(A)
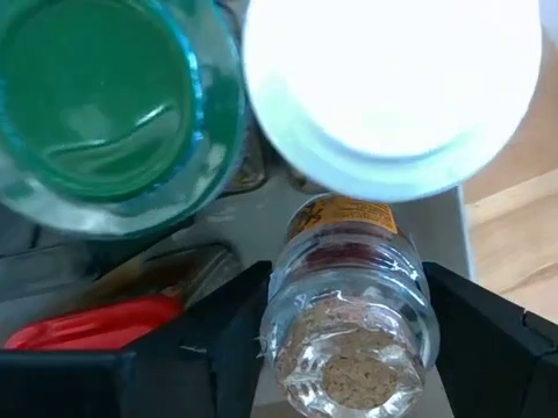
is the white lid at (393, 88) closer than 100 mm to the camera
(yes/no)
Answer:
Yes
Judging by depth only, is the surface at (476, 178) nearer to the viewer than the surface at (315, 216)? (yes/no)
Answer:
No
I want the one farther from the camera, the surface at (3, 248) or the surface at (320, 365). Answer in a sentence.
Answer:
The surface at (3, 248) is deeper.
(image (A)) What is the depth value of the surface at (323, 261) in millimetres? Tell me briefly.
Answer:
Depth: 84 mm.
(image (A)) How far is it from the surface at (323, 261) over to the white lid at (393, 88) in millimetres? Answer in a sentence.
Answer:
It's about 43 mm.
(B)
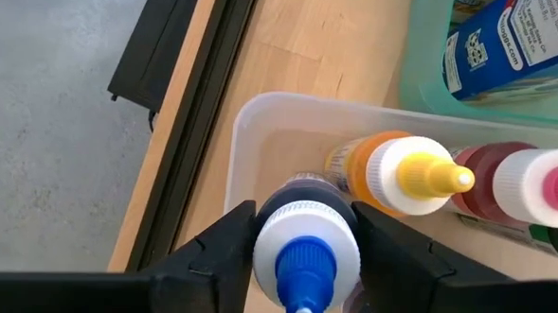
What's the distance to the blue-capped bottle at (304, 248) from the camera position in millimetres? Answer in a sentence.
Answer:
It's roughly 74 mm from the lens.
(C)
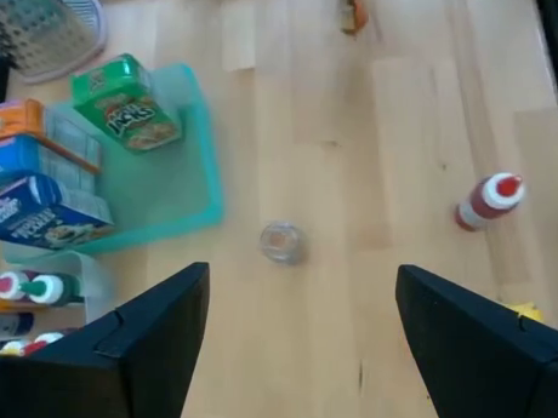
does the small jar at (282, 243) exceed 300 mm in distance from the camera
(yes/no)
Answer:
Yes
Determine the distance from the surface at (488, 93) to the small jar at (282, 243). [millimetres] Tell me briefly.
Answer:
Close to 285 mm.
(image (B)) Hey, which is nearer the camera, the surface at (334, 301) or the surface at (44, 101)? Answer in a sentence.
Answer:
The surface at (334, 301) is in front.
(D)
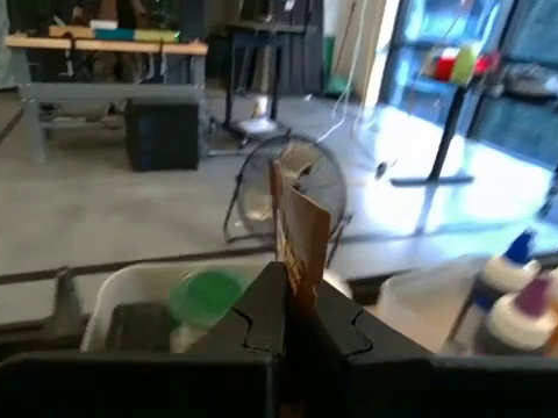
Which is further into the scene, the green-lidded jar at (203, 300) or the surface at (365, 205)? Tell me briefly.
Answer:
Probably the surface at (365, 205).
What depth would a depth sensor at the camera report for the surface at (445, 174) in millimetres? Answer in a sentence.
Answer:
It's roughly 3105 mm from the lens.
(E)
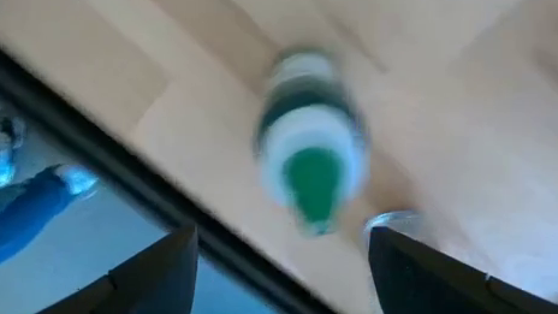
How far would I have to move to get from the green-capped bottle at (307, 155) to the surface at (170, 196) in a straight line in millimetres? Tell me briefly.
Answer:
approx 143 mm
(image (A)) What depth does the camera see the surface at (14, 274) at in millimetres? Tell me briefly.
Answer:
Approximately 177 mm.
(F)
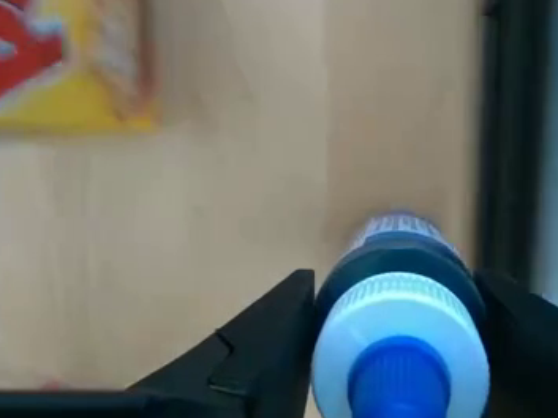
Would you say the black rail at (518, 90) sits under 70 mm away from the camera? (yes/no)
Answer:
No
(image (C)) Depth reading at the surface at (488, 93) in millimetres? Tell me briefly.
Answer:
Roughly 440 mm from the viewpoint.
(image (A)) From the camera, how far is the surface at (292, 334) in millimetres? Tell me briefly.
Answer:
Depth: 74 mm.
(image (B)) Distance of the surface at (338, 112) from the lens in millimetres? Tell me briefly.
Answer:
145 mm.
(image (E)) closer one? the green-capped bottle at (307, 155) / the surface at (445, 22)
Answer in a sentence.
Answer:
The green-capped bottle at (307, 155) is in front.
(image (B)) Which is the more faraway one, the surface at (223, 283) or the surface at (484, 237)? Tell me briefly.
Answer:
Farther: the surface at (484, 237)
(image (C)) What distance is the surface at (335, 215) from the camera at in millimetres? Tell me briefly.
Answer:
438 mm, roughly.
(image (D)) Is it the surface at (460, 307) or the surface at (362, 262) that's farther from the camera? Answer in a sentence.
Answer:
The farther one is the surface at (362, 262).
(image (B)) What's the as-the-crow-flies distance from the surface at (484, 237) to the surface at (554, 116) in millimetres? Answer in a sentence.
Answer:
My estimate is 89 mm.
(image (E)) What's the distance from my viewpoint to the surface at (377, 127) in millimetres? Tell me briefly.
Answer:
204 mm or so.
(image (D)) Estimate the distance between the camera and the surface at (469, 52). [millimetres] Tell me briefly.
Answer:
Approximately 2206 mm.
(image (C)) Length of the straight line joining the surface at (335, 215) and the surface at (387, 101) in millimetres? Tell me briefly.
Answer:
Straight line: 148 mm.
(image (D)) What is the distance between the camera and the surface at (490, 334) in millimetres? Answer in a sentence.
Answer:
It's 221 mm away.
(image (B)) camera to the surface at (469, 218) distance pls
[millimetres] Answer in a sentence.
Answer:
I'd say 183 mm.
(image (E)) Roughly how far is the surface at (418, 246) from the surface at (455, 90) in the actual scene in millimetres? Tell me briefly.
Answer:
Close to 127 mm.
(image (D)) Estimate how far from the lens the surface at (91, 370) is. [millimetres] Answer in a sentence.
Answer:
The depth is 34 mm.
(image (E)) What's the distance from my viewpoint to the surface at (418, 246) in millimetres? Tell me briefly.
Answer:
Somewhere near 92 mm.
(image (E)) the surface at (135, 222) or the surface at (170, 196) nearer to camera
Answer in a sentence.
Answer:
It's the surface at (170, 196).
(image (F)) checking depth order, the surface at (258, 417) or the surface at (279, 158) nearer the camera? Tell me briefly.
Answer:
Going with the surface at (258, 417).
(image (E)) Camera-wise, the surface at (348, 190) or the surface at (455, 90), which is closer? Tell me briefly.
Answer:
The surface at (348, 190), by the look of it.
